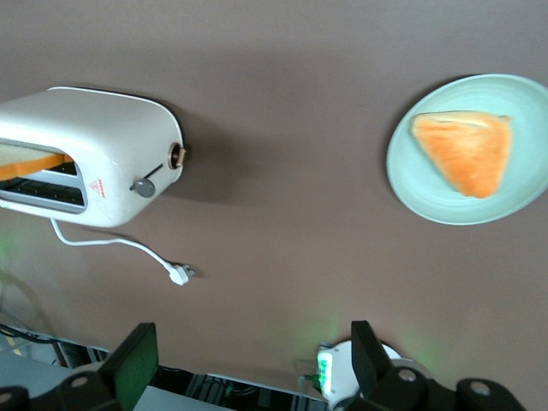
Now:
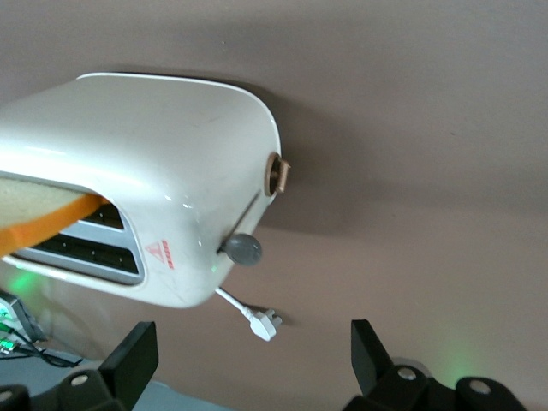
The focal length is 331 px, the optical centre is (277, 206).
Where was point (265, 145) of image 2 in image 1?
[169, 137]
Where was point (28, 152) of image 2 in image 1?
[23, 129]
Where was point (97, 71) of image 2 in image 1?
[62, 85]
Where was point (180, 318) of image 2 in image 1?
[118, 278]
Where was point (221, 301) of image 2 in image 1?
[149, 259]
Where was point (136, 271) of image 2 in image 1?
[82, 204]
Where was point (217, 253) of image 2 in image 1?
[130, 189]
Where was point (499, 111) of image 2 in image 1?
[303, 122]
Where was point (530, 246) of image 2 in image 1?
[337, 206]
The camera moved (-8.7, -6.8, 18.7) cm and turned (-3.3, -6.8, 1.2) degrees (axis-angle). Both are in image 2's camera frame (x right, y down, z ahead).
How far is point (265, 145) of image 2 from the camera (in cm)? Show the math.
Same point in image 1: (169, 137)
Lens distortion: small
Without the rotation = (169, 137) rotated by (3.3, 6.8, -1.2) degrees = (208, 121)
Disparity in x = 208 - 265 = -57 px
Pixels from centre = 208 - 277 = -69 px
Depth = (focal length × move right - pixels from centre × move ahead) / disparity = (331 × (-8.7) - (-69) × 18.7) / (-57) = (-2879.7 - (-1290.3)) / (-57) = -1589.4 / (-57) = 27.9 cm
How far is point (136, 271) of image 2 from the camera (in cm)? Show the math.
Same point in image 1: (82, 204)
Lens distortion: small
Without the rotation = (82, 204) rotated by (3.3, 6.8, -1.2) degrees = (131, 189)
Disparity in y = 189 - 271 = -82 px
Pixels from centre = 189 - 206 = -17 px
Depth = (focal length × move down - pixels from centre × move ahead) / disparity = (331 × (-6.8) - (-17) × 18.7) / (-82) = (-2250.8 - (-317.9)) / (-82) = -1932.9 / (-82) = 23.6 cm
